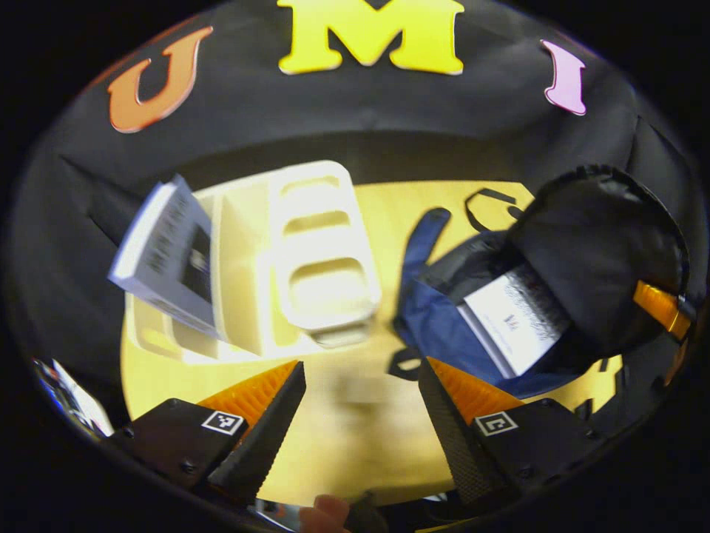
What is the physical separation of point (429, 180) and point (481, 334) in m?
0.429

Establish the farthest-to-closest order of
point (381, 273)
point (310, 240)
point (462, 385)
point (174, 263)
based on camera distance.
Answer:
point (381, 273) > point (310, 240) > point (174, 263) > point (462, 385)

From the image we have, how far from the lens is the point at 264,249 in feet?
1.329

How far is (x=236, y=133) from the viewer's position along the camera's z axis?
34.4 centimetres

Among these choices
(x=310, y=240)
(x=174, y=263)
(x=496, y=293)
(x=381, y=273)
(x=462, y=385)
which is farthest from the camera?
(x=381, y=273)

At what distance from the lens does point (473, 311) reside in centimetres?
31.4

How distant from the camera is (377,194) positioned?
0.527 meters

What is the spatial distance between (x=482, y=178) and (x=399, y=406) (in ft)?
2.077

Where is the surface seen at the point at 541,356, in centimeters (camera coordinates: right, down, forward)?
(30.9, 17.1, 26.9)

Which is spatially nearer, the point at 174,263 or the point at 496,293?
the point at 174,263

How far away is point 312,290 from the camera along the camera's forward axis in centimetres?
24.8

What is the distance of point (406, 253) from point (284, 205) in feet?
0.786

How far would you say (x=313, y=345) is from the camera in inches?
13.52

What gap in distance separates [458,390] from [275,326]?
1.072 feet

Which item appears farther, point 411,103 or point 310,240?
point 411,103

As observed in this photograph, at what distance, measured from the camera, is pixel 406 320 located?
0.339 metres

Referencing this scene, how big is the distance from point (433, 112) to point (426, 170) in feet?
0.582

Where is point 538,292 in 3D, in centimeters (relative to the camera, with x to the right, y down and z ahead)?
(32.2, 5.2, 31.7)

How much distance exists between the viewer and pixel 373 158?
45.8cm

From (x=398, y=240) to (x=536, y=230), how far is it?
26.2 centimetres

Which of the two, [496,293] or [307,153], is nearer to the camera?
[496,293]

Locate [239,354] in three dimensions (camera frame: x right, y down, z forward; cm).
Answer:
(-19.2, 16.4, 32.8)

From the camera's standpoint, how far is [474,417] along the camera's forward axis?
6.8cm
